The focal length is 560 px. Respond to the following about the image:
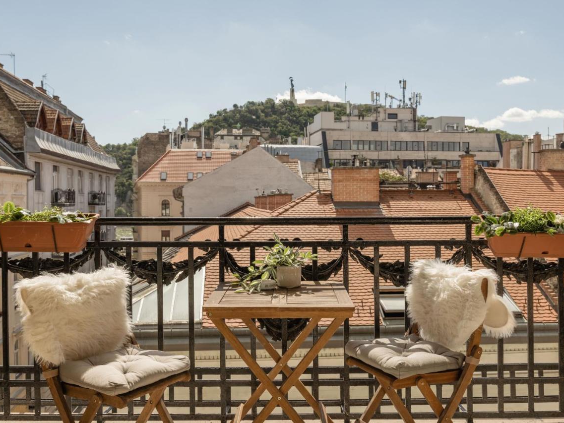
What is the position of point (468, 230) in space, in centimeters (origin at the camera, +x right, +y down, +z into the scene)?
(115, 12, 348)

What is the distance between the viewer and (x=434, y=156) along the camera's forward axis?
60.1 meters

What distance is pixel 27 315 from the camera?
273cm

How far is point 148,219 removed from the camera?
3.37m

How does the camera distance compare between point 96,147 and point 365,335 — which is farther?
point 96,147

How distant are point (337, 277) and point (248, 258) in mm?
2044

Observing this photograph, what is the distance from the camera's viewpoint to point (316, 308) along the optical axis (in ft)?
9.04

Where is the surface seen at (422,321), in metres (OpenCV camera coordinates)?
(0.77, 0.61, 3.09)

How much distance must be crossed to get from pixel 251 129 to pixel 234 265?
2553 inches

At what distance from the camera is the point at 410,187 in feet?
66.8

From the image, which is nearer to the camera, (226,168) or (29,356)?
(29,356)

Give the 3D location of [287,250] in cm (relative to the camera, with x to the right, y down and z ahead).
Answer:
(3, 22, 321)

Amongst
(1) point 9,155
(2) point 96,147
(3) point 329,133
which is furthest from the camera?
(3) point 329,133

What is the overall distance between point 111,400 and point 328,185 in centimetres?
2528

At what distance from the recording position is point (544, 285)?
13.4 m

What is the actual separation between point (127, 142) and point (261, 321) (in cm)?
7642

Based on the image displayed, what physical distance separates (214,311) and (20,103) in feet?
79.9

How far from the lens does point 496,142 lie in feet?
203

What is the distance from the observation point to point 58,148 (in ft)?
86.8

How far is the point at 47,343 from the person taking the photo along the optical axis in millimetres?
2695

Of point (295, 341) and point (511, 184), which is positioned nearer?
point (295, 341)

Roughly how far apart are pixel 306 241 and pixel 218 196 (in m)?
25.6

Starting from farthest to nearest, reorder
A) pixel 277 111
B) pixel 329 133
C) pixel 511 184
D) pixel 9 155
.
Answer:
pixel 277 111, pixel 329 133, pixel 9 155, pixel 511 184
